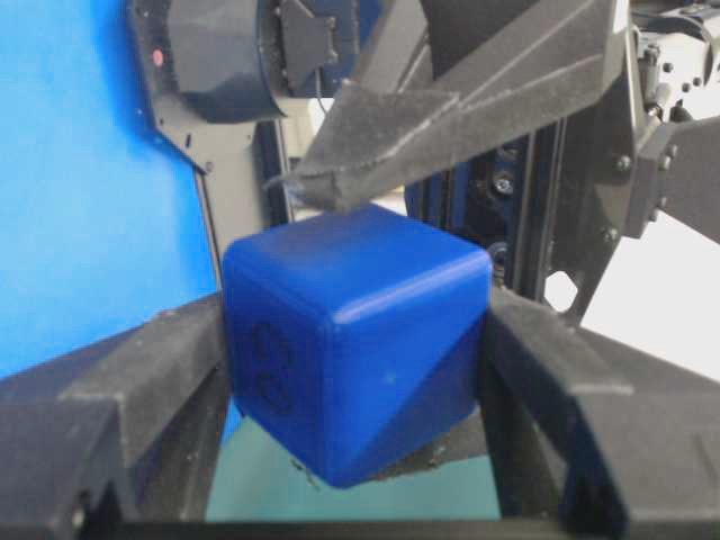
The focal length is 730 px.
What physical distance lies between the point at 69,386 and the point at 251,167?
63.8 cm

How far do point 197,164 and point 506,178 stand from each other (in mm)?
412

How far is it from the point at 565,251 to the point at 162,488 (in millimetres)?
147

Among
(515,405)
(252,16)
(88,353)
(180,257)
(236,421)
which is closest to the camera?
(88,353)

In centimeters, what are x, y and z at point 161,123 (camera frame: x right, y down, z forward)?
(-14.2, -11.5, 53.8)

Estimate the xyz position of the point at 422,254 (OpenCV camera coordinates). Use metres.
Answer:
(0.012, -0.005, 0.133)

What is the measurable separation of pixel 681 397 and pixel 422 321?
48 mm

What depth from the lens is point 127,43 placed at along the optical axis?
52.2 centimetres

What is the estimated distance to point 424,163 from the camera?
13.0 centimetres

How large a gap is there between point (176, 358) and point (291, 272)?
0.087 feet

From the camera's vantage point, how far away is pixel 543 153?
7.85 inches

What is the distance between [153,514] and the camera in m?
0.114

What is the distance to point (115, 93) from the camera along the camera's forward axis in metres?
0.512

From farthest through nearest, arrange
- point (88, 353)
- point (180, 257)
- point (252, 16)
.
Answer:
point (180, 257), point (252, 16), point (88, 353)

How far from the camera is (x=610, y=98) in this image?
200mm

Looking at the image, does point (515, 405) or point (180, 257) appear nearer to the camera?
point (515, 405)

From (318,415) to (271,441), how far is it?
598 millimetres

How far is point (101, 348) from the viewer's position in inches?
4.32

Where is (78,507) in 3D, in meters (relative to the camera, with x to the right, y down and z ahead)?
(-0.030, 0.025, 0.080)

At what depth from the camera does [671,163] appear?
0.221 m

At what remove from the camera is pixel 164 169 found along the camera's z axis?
22.49 inches

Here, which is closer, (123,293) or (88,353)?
(88,353)
